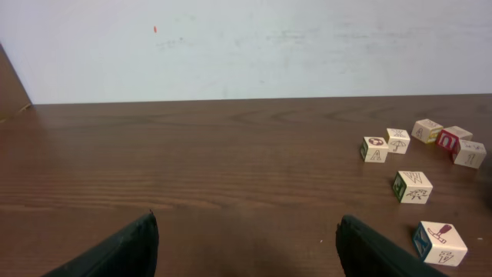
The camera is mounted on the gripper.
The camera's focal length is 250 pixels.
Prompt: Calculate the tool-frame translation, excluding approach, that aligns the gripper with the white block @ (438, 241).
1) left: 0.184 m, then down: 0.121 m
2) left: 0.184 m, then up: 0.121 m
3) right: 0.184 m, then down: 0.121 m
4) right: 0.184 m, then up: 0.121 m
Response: 3

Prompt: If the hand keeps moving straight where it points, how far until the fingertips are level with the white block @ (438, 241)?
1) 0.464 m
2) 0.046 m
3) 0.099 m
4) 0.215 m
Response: 3

